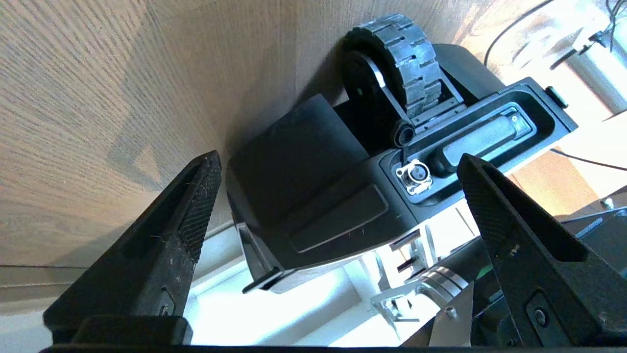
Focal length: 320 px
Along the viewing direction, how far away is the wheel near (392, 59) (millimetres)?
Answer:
337 mm
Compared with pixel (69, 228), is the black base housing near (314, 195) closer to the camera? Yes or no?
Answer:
yes
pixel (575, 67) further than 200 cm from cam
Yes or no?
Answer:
no
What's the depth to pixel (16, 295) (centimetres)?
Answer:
49 cm
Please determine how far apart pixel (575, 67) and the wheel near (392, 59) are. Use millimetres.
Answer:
1423 mm
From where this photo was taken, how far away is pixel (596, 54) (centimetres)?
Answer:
121 cm
